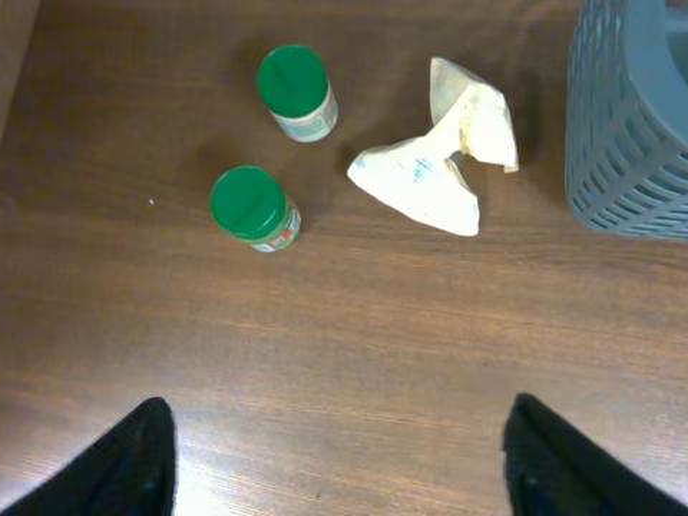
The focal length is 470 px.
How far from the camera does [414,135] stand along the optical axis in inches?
19.79

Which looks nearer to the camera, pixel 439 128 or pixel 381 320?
pixel 439 128

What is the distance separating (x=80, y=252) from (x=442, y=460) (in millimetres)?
454

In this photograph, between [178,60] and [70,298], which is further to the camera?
[178,60]

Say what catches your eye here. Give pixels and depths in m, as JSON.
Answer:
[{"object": "crumpled cream packet", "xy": [432, 158], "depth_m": 0.430}]

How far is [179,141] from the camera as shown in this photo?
1.814 feet

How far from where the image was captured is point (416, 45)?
0.525m

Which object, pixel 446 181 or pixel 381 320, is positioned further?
pixel 381 320

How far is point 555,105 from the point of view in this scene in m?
0.479

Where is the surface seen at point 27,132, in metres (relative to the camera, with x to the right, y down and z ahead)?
(-0.390, -0.155, 0.593)

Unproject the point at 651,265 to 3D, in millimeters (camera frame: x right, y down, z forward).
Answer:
(299, 8, 434)

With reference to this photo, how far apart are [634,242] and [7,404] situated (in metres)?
0.682

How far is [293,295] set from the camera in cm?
49.2

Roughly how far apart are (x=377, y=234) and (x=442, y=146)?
113mm

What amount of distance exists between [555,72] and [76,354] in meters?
0.604

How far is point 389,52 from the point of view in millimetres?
529

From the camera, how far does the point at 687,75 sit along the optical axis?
441 mm

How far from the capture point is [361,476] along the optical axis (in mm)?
445
